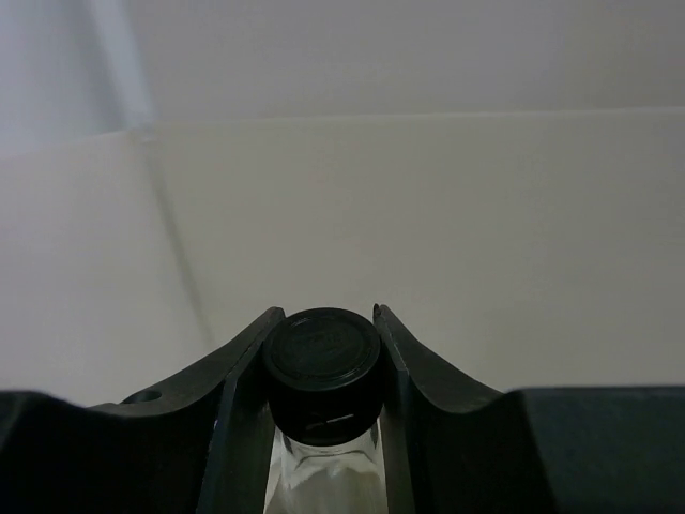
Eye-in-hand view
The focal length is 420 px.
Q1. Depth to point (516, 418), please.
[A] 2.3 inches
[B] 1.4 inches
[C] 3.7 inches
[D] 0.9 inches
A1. B

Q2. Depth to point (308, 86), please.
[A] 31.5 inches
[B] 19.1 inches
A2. B

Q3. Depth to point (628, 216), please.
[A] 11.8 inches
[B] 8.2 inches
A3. A

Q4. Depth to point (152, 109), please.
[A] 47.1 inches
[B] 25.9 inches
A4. B

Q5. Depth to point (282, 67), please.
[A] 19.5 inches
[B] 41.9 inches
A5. A

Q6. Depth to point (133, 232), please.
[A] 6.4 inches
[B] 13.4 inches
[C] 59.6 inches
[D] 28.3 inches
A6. D

